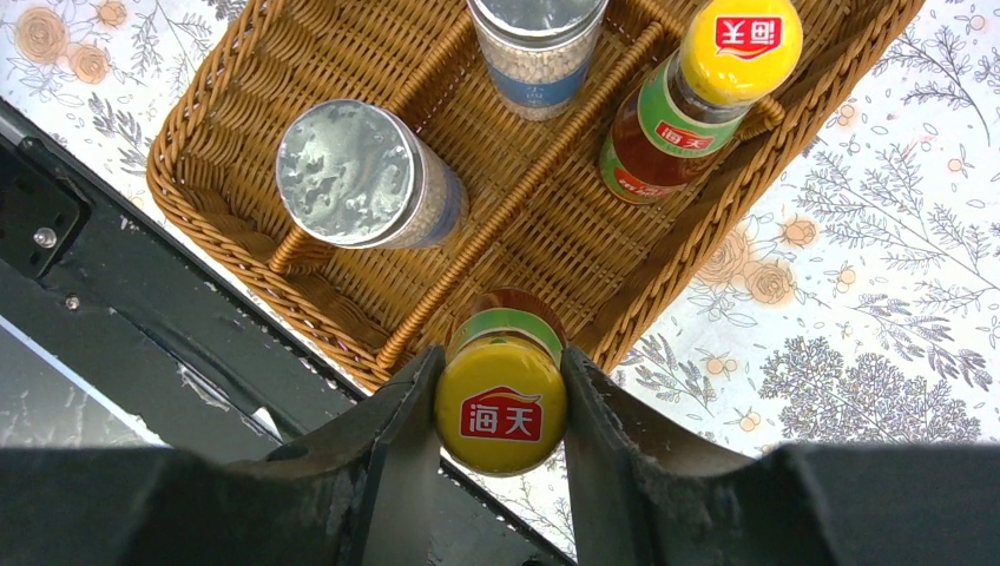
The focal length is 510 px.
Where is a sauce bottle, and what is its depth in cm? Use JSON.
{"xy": [678, 117], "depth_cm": 18.4}
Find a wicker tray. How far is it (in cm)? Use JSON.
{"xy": [605, 256], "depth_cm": 34.4}
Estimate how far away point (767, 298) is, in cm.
34.7
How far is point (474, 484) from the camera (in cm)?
37.3
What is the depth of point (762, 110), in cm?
28.1
